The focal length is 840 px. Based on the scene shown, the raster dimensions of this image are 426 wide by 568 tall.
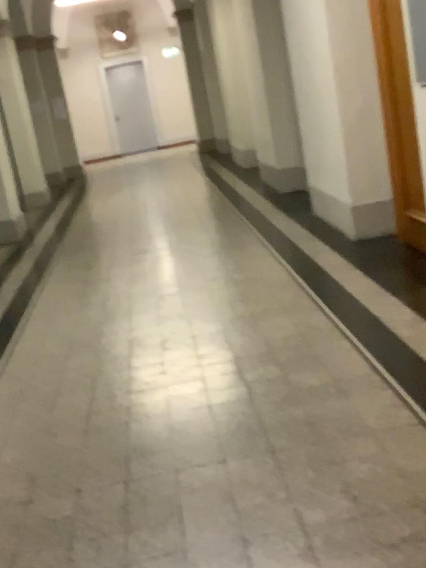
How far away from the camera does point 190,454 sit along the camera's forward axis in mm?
3499

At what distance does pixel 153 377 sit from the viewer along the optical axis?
4.47m

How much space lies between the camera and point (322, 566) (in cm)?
257

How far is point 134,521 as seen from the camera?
302 cm

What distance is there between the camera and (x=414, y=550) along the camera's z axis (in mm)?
2581

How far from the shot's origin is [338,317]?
4.88 metres

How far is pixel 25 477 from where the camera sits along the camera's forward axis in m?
3.55

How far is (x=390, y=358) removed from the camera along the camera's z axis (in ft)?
13.5

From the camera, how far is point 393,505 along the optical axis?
2.84m
